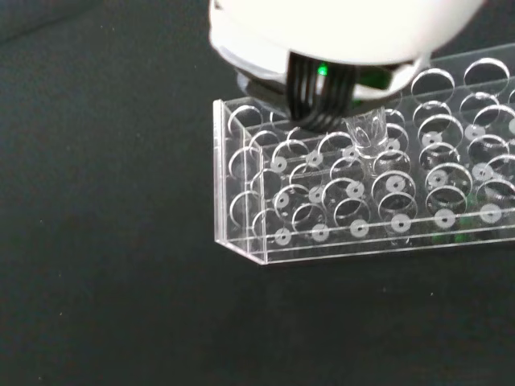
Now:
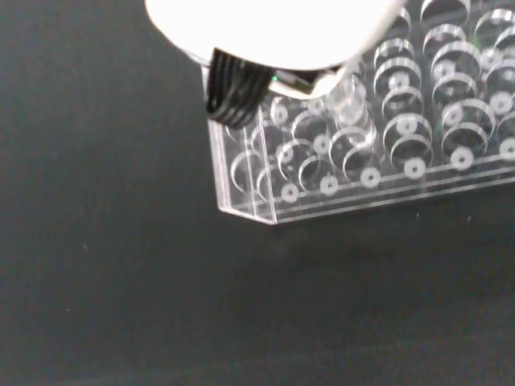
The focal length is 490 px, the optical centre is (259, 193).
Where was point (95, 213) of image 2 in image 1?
[77, 279]
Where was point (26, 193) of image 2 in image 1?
[10, 257]
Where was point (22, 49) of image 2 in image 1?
[21, 121]
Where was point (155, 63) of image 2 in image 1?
[145, 139]
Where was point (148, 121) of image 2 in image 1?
[135, 191]
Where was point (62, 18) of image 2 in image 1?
[61, 94]
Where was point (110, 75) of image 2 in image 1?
[102, 147]
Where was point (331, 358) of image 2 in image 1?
out of view
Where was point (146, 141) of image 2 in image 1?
[132, 209]
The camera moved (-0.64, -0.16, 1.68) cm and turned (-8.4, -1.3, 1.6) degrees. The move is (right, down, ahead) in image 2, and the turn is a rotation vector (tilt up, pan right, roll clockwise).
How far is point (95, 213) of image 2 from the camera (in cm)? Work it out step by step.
In image 1: (77, 279)
Lens distortion: small
Without the rotation = (77, 279) rotated by (8.4, 1.3, -1.6) degrees = (94, 211)
Shift in y = 211 − 213 = -2 px, too small to triangulate
Estimated depth ≈ 34.2 cm
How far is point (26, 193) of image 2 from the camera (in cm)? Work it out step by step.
In image 1: (10, 257)
Lens distortion: small
Without the rotation = (10, 257) rotated by (8.4, 1.3, -1.6) degrees = (27, 191)
Shift in y = 191 − 193 = -2 px, too small to triangulate
Estimated depth ≈ 36.5 cm
